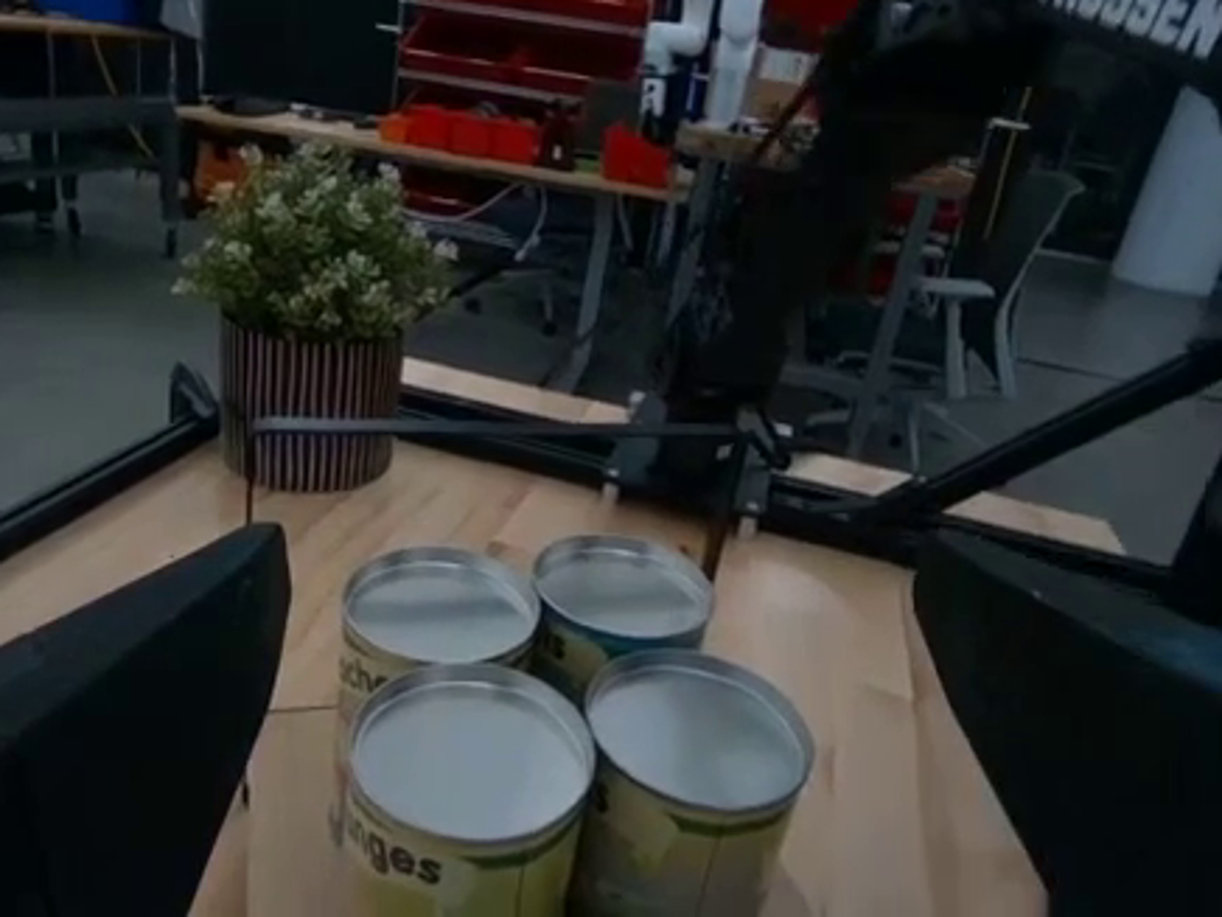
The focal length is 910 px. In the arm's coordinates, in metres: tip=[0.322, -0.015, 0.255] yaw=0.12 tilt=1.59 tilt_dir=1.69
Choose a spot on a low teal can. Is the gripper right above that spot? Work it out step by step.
Low teal can: at (623, 590)
Spot straight below the gripper: below the picture
Offset right in the picture ≈ 0.041 m
Offset up in the picture ≈ 0.203 m
Picture right, in the arm's axes = (cos(yaw), sin(yaw)) = (cos(0.12), sin(0.12)) = (0.993, 0.120)
Picture up, in the arm's axes = (-sin(yaw), cos(yaw)) = (-0.120, 0.993)
Move = offset right · picture right + offset up · picture up = 0.041 · (0.993, 0.120) + 0.203 · (-0.120, 0.993) = (0.016, 0.206) m
Goal = tip + move = (0.322, -0.015) + (0.016, 0.206) = (0.338, 0.191) m
Length of the move = √(0.016² + 0.206²) = 0.207 m
Lined up (within 0.02 m)? 0.207 ≥ 0.02, so no
